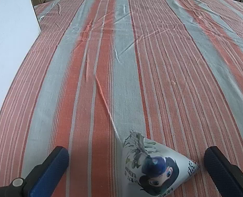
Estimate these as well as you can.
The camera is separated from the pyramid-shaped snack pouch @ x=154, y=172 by 7.1 centimetres.
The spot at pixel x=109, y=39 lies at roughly 20.5 centimetres from the camera.
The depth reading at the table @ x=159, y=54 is 17.9 centimetres.
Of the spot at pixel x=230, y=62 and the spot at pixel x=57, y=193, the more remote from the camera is the spot at pixel x=230, y=62.
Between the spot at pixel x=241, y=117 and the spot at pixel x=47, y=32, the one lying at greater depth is the spot at pixel x=47, y=32.
